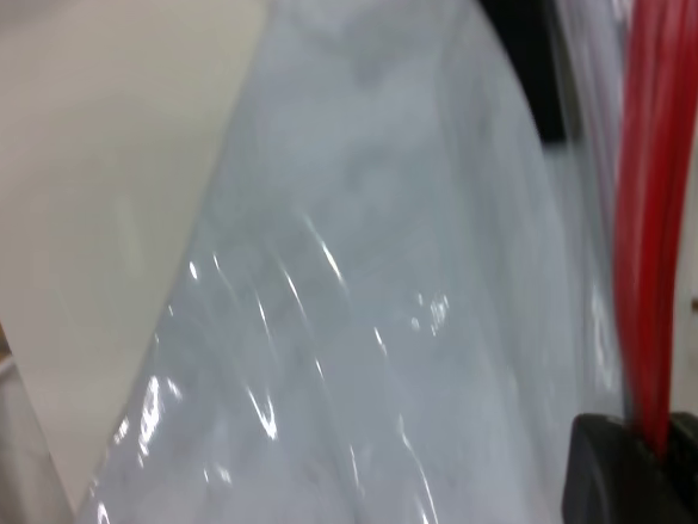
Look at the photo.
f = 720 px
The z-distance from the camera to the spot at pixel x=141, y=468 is 0.28 m.
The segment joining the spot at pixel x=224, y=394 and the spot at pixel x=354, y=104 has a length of 0.12 m.
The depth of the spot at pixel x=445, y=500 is 0.24 m.
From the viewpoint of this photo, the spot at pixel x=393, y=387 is 0.25 m away.
